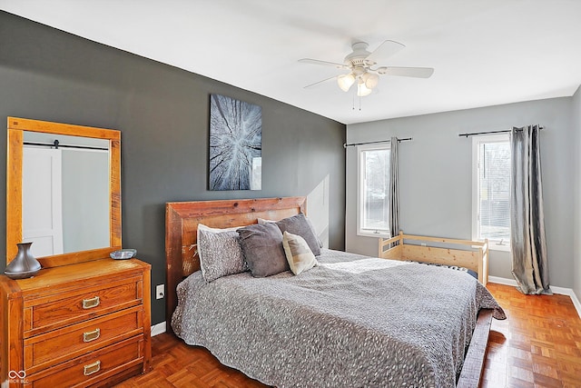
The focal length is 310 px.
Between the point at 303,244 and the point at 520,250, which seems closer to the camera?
the point at 303,244

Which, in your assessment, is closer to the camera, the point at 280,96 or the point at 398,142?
the point at 280,96

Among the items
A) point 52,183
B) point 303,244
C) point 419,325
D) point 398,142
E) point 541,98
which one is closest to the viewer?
point 419,325

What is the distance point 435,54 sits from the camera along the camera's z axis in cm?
256

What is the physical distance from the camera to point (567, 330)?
9.48ft

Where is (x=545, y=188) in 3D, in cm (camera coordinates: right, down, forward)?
(318, -7, 389)

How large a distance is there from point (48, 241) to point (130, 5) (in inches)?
65.1

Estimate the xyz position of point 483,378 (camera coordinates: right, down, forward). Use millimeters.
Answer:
(1371, 1309, 2217)

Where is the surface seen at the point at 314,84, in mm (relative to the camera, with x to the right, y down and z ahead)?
(208, -940, 2693)

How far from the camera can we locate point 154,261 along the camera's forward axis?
2.75 m

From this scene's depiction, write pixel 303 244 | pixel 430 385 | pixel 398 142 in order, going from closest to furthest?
1. pixel 430 385
2. pixel 303 244
3. pixel 398 142

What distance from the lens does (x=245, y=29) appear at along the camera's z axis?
218 centimetres

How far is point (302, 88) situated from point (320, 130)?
4.57 ft

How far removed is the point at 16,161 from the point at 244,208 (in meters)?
1.93

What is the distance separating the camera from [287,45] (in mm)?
2428

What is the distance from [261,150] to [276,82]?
2.79 feet

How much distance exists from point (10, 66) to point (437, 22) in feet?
9.19

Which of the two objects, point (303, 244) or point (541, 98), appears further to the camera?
point (541, 98)

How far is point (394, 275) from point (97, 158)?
256 centimetres

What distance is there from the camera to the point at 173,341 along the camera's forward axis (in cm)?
268

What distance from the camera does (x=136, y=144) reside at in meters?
2.63

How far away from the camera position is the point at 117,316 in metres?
2.09

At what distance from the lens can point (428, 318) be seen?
1.81 metres
